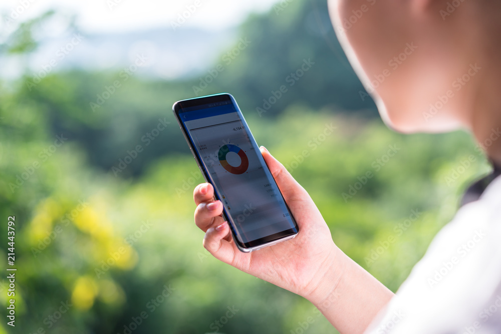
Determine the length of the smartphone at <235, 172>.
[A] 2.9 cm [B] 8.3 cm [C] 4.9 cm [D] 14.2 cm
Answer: D
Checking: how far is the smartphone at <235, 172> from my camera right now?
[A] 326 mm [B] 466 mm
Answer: B
